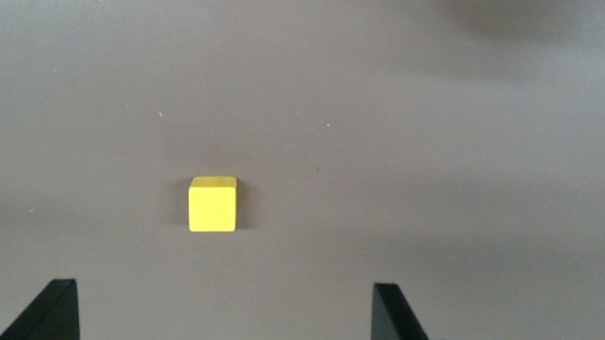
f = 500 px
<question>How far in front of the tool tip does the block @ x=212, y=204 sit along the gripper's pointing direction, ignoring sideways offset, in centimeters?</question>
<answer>35.8 cm</answer>
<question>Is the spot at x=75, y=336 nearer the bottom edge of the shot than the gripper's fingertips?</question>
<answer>yes</answer>
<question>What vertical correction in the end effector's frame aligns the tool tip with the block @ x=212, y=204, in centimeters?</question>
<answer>down: 7.9 cm</answer>
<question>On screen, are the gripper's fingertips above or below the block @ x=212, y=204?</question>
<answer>below</answer>
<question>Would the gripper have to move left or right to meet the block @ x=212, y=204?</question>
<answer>left</answer>
